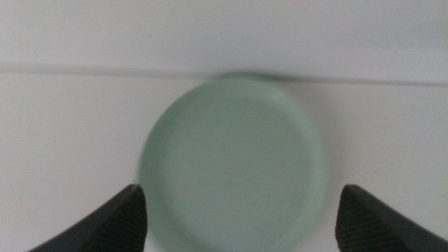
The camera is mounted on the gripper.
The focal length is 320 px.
At what distance from the camera does the mint green bowl near column 234, row 164 appear? (Unit: centimetres) A rough figure will do.
approx. 31 cm
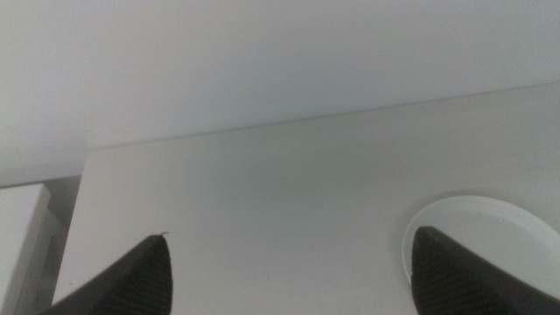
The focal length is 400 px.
At what distance from the camera does the white bowl near column 490, row 229 appear? (Unit: centimetres) A rough figure will do.
approx. 48 cm
